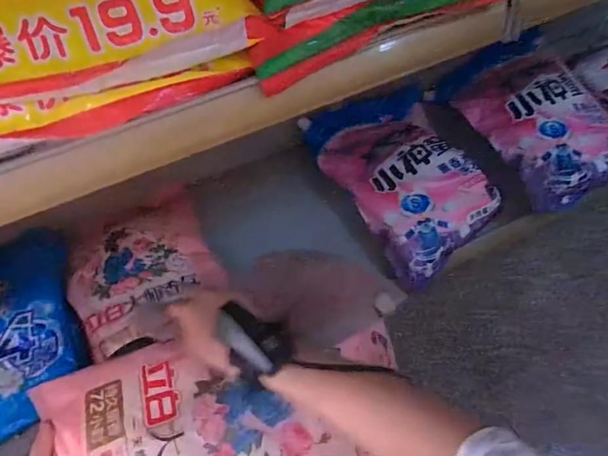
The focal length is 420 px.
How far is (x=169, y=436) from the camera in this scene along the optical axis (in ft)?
1.254

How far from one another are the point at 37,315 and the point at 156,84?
1.666 feet

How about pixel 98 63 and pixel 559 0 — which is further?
pixel 559 0

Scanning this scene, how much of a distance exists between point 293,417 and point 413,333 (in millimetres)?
511

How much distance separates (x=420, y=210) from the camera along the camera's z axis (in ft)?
2.456

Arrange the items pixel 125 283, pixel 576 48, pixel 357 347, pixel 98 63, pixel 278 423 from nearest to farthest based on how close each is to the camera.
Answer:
pixel 98 63, pixel 278 423, pixel 357 347, pixel 125 283, pixel 576 48

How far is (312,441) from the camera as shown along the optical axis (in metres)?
0.385

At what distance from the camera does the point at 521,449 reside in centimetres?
27.4

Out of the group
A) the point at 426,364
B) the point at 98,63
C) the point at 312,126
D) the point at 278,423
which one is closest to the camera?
the point at 98,63

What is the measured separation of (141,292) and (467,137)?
69.2 cm

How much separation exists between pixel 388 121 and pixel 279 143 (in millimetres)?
237

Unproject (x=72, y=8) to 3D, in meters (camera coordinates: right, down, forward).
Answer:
(-0.166, -0.157, 0.299)

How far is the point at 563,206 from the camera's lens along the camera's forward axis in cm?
74.7

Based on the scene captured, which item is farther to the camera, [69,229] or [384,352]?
[69,229]

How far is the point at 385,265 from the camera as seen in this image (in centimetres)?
75.1

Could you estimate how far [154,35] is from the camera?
1.020ft

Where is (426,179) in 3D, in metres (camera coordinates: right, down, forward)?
(0.229, -0.091, 0.783)

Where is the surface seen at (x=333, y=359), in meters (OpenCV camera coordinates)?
(0.031, 0.135, 0.430)

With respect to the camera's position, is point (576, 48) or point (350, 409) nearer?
point (350, 409)

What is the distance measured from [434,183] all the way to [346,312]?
0.409m

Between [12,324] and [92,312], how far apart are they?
112 mm

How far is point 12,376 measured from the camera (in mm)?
621

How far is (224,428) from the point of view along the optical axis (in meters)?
0.388
